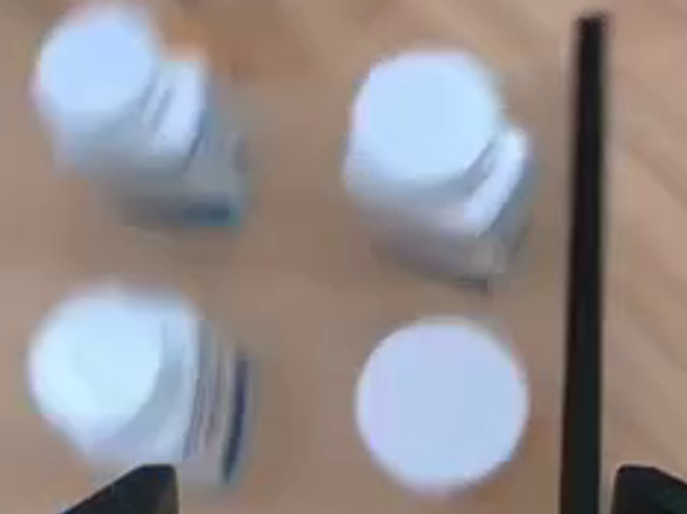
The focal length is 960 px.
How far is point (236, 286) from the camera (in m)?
0.345
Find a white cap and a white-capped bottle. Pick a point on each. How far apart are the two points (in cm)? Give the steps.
White cap: pixel (444, 400), depth ≈ 25.0 cm
White-capped bottle: pixel (435, 165), depth ≈ 25.0 cm
Difference across the image ≈ 6.2 cm
Depth difference = 25.0 - 25.0 = 0.0 cm
Straight-line distance = √(difference across the image² + depth difference²) = √(6.2² + 0.0²) = 6.2 cm
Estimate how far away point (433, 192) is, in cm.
25.4
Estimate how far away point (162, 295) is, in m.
0.350
